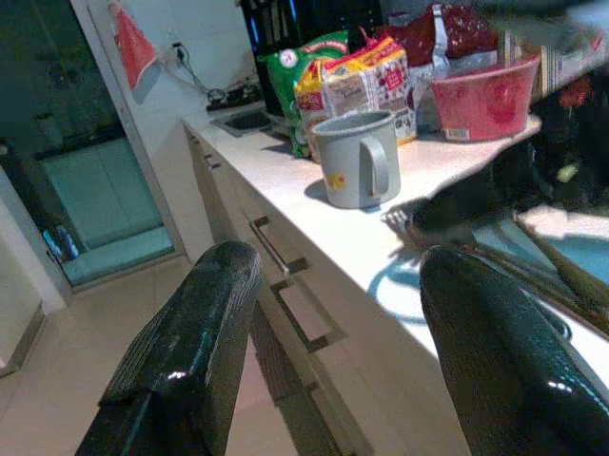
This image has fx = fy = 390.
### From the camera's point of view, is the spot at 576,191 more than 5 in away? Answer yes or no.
Yes.

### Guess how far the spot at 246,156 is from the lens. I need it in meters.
Roughly 0.721 m from the viewpoint.

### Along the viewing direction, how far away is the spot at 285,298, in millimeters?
That's 641 mm.

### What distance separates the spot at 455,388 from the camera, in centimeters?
Close to 8.5 cm.

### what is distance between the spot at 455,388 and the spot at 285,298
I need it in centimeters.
Around 56.6 cm, point to point.

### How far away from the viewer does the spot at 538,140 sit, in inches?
About 7.2 in.

